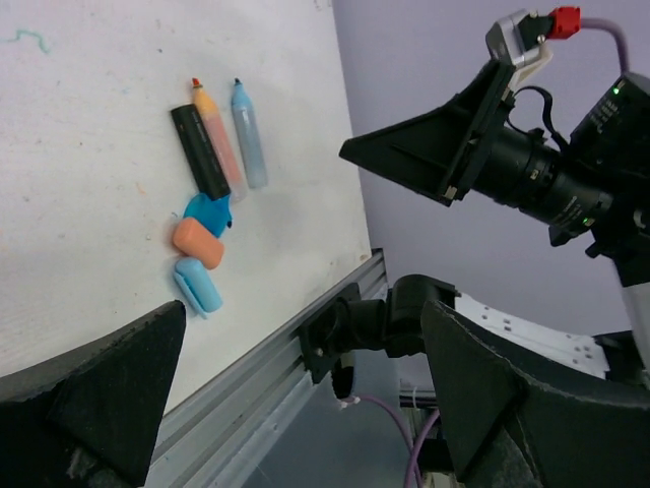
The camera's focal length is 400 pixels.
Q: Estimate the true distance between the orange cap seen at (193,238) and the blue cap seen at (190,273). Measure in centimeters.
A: approx 2.5 centimetres
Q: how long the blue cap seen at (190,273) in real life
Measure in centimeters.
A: Looks like 4.4 centimetres.
